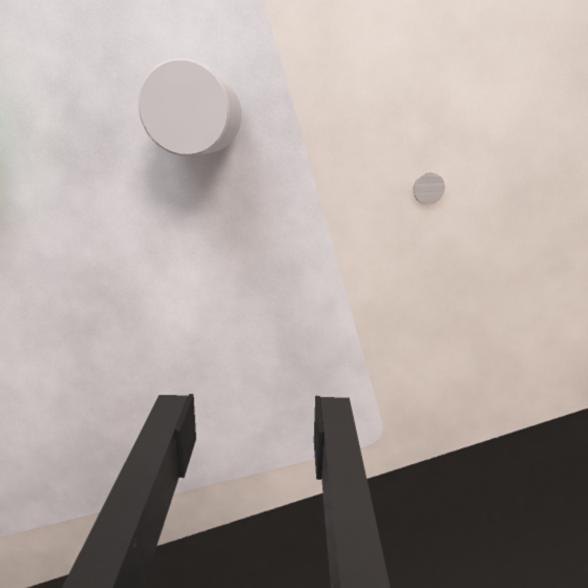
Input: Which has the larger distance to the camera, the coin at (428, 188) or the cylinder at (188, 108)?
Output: The coin is further away.
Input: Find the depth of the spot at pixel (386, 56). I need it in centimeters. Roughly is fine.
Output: It's about 25 cm away.
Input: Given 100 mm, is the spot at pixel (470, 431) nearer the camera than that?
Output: no
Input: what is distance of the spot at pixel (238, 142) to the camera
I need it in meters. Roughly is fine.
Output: It's roughly 0.27 m from the lens.
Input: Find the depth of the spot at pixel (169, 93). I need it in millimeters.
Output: 211 mm or so.
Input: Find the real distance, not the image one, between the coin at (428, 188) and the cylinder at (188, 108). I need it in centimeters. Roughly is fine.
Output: It comes to 14 cm.
